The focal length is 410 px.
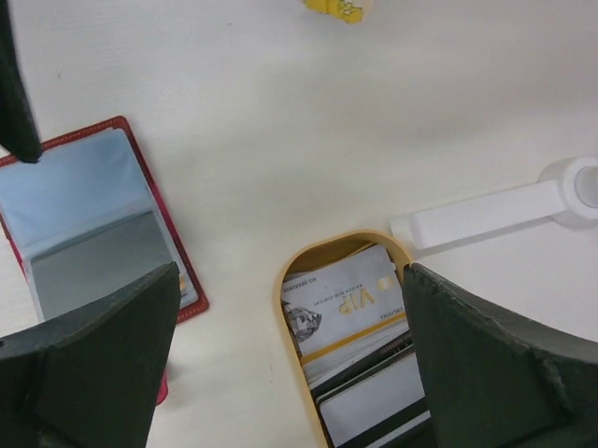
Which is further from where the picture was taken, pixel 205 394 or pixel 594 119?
pixel 594 119

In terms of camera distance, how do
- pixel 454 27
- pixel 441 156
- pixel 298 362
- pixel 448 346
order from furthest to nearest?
pixel 454 27, pixel 441 156, pixel 298 362, pixel 448 346

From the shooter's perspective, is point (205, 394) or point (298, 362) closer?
point (298, 362)

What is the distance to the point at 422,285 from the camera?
12.7 centimetres

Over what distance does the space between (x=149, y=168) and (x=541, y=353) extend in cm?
28.5

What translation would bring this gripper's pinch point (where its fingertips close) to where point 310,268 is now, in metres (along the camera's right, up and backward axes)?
(0.012, -0.014, -0.140)

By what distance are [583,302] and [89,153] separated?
1.387 ft

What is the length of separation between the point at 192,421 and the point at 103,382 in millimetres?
215

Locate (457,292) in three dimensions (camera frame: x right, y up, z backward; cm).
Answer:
(4.3, -1.9, -11.1)

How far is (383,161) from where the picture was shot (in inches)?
13.40

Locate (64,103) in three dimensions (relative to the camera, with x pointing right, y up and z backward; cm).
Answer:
(-17.5, 9.0, -29.7)

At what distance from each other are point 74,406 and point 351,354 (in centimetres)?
22.1

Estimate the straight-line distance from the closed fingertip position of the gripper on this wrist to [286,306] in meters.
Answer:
0.131

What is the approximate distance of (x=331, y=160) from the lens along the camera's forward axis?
331 millimetres

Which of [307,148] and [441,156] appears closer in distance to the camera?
[307,148]

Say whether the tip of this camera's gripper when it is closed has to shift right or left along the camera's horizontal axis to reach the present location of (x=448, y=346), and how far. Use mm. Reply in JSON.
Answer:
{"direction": "right", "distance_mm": 43}

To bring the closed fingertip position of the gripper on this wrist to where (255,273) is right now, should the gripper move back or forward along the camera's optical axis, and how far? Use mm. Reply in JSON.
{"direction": "forward", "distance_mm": 154}

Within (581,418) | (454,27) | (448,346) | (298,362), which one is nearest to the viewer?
(581,418)

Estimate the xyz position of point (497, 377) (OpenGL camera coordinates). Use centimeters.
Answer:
(4.0, -3.1, -8.1)

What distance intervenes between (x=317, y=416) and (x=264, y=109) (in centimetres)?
23.1

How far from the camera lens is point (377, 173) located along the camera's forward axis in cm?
33.7

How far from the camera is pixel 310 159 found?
1.075ft

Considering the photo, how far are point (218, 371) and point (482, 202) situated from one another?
0.245m

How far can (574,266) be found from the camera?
359mm

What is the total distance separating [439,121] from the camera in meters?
0.358

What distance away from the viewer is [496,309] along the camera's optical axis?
99 mm

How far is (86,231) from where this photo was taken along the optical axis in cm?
27.3
